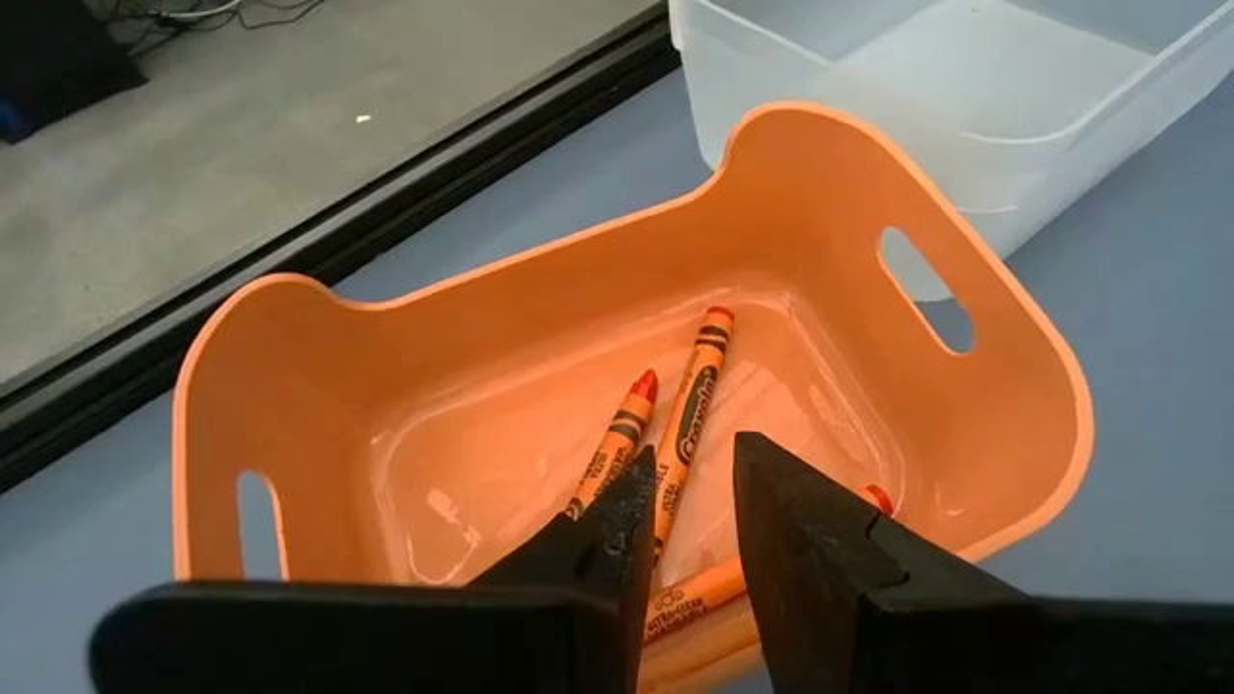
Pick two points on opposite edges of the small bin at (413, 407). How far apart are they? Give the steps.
Physical size ~ 16.2 cm
Edges: (177, 385), (1046, 319)
Size in pixels = sqrt((1046 - 177)**2 + (385 - 319)**2) = 872 px
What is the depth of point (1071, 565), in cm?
14.2
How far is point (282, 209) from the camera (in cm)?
156.0
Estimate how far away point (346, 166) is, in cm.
163.0
